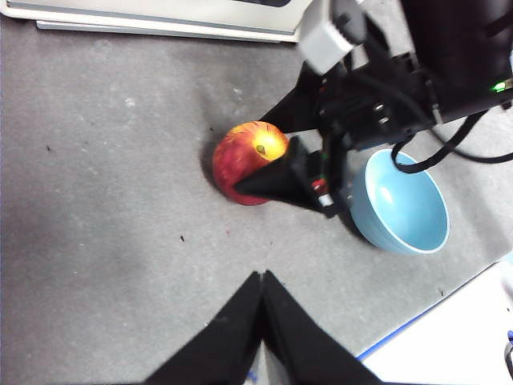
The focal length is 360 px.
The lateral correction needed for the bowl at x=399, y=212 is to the right.
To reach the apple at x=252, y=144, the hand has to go left.
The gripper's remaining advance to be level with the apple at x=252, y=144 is 0.201 metres.
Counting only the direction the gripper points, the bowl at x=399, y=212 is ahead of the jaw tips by 0.311 metres.
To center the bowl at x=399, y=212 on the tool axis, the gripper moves 0.169 metres to the right and 0.111 metres down.
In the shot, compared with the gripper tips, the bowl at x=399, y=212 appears higher.
